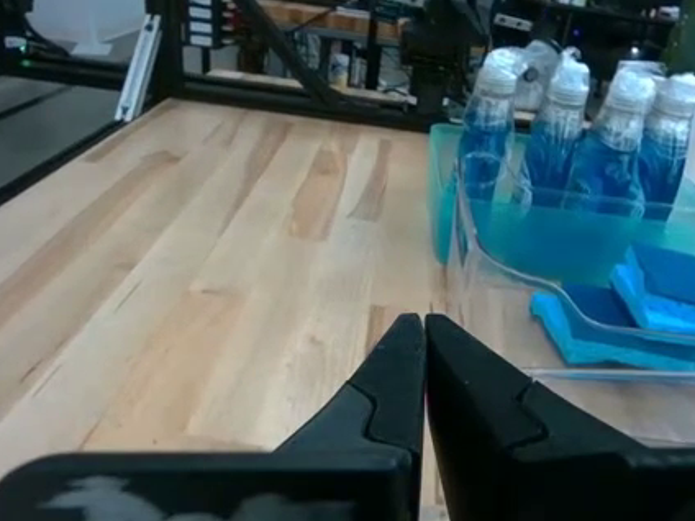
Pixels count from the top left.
Prompt: Estimate the real-world distance between point (x=238, y=433) and point (x=456, y=104). A rough figure will do.
Response: 0.58 metres

Prompt: Pick the farther one: point (x=353, y=423) or point (x=110, y=120).
Response: Point (x=110, y=120)

Prompt: Distance of point (x=390, y=130) from the lens? A rough figure will do.
Response: 0.74 metres

